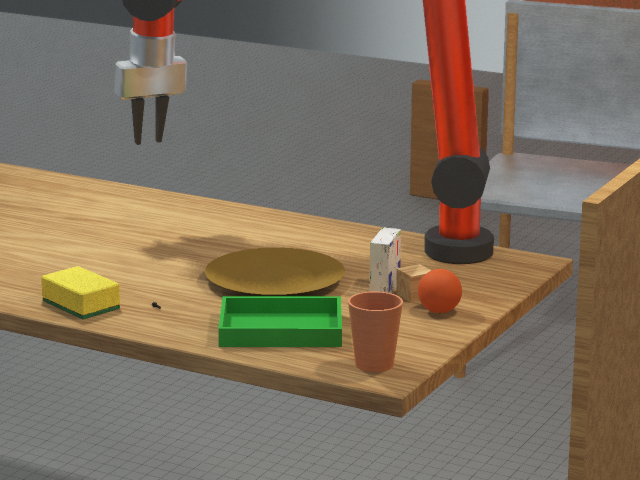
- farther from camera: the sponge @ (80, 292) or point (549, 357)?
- Point (549, 357)
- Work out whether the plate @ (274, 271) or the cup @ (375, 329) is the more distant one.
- The plate
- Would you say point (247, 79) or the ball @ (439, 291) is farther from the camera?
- Point (247, 79)
